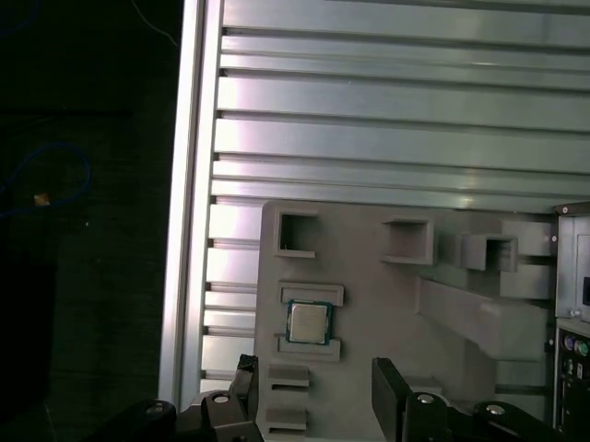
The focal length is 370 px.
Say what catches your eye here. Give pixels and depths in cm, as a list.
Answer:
- cpu [309, 321]: 31.1 cm

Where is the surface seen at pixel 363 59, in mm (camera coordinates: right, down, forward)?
(64, -156, 341)

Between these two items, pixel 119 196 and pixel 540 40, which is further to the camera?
pixel 119 196

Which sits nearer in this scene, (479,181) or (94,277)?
(479,181)

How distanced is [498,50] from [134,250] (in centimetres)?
113.8

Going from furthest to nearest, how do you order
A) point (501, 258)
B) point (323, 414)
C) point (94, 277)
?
1. point (94, 277)
2. point (323, 414)
3. point (501, 258)

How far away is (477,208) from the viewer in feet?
1.105

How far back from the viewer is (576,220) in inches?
12.71

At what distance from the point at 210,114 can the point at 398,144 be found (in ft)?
0.580

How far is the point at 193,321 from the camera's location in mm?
332

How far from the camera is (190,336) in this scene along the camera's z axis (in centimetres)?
33.1

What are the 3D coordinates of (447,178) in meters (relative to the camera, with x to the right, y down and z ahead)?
(0.141, -0.044, 0.338)

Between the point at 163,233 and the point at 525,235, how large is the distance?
1071mm

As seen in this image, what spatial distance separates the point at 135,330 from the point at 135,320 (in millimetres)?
30

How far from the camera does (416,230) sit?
311mm

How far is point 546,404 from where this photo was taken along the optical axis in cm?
32.9

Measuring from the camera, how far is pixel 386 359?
143mm

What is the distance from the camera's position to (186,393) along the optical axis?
33.0 cm
